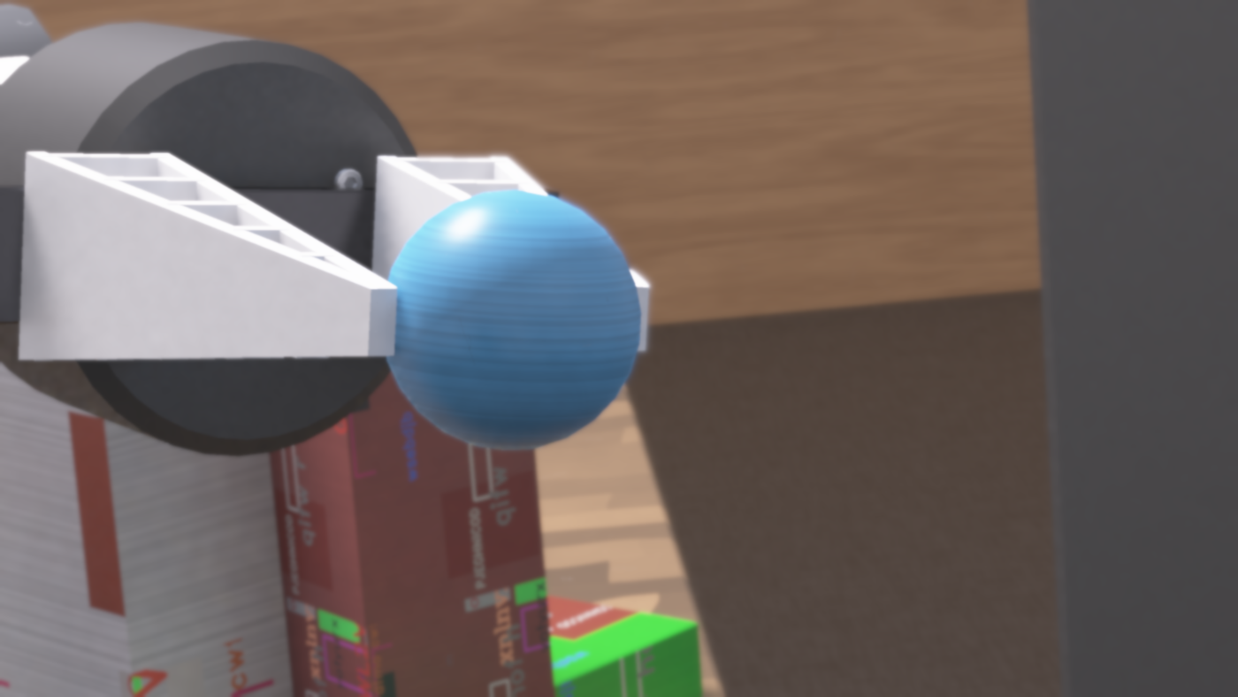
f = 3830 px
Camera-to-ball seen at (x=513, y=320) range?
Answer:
about 56.7 cm
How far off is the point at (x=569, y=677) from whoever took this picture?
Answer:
about 119.8 cm
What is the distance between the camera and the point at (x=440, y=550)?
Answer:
about 110.1 cm
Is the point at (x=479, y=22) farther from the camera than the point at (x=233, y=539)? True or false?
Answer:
true
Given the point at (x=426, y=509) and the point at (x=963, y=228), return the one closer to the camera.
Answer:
the point at (x=426, y=509)
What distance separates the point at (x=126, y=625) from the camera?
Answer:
about 108.2 cm
